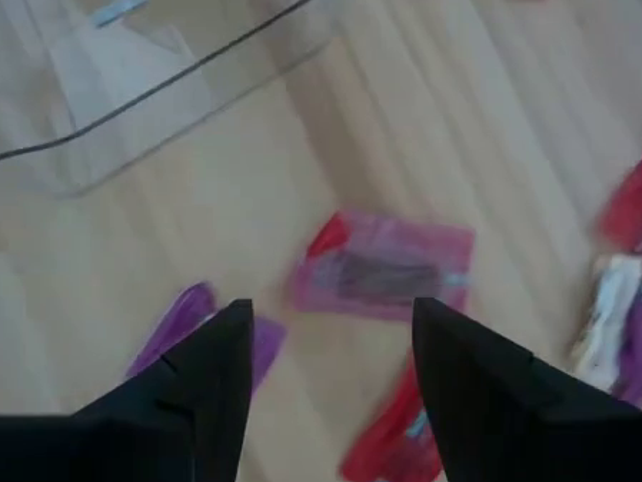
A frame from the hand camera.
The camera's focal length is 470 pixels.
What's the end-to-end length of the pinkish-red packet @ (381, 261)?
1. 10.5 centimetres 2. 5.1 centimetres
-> 1.
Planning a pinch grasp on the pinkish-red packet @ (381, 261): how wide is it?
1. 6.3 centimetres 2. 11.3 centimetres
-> 1.
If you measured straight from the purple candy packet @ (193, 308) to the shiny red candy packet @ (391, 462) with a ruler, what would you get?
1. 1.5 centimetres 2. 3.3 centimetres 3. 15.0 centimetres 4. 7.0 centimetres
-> 3.
